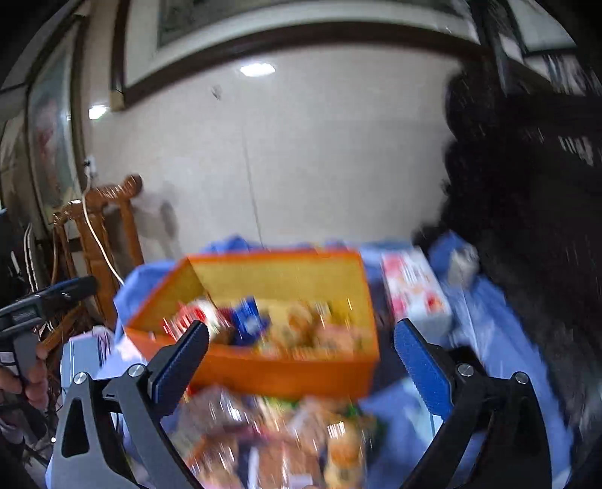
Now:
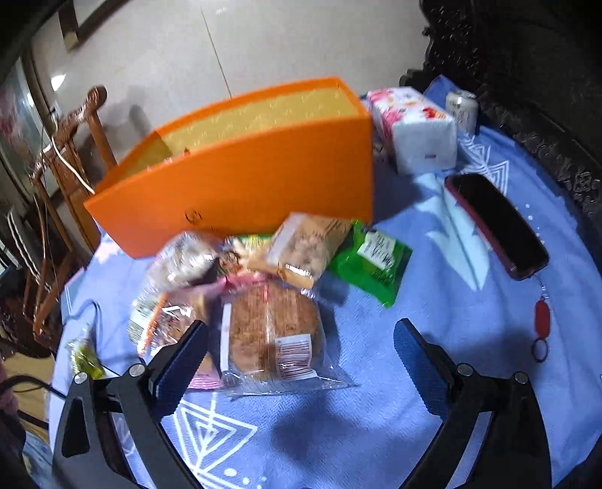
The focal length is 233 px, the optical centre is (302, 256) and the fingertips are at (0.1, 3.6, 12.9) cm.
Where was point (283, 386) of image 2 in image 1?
out of view
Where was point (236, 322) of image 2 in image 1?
[263, 466]
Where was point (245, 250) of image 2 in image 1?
[270, 415]
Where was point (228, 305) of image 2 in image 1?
[255, 448]
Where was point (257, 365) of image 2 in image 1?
out of view
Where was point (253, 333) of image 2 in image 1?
[275, 475]
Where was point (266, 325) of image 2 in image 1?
[284, 471]
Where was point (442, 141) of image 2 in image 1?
[437, 326]
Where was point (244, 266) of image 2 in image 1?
[269, 428]
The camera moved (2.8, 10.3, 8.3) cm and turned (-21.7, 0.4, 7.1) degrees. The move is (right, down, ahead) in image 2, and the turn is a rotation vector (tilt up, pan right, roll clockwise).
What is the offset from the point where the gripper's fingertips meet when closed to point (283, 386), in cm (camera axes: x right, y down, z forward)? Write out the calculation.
Same point in image 1: out of view, so can't triangulate
Estimated depth ≈ 13.8 cm
Right of the camera ≈ -1.3 cm
Down from the camera ≈ 8.7 cm
From the fingertips = (right, down, depth) - fingertips = (-1.3, 8.7, 13.8) - (0.1, 3.6, 12.9) = (-1.4, 5.1, 0.9) cm
Between the fingers? no
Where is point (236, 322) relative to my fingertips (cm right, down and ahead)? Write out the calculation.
Same point in image 1: (263, 466)
Lens distortion: large, but it mostly cancels out here
With the camera's turn undone = (263, 466) rotated by (21.7, -0.4, -7.1) degrees = (286, 345)
Disparity in x = 286 - 236 = 50 px
Pixels from centre = 286 - 302 = -16 px
Depth = (focal length * move right - pixels from centre * move ahead) / disparity = (233 * 2.8 - (-16) * 8.3) / 50 = (652.4 - (-132.8)) / 50 = 785.2 / 50 = 15.7 cm
Right of the camera ≈ -4.8 cm
Down from the camera ≈ 4.8 cm
From the fingertips = (right, down, depth) - fingertips = (-4.8, 4.8, 15.7) - (0.1, 3.6, 12.9) = (-4.9, 1.2, 2.8) cm
Between the fingers? no
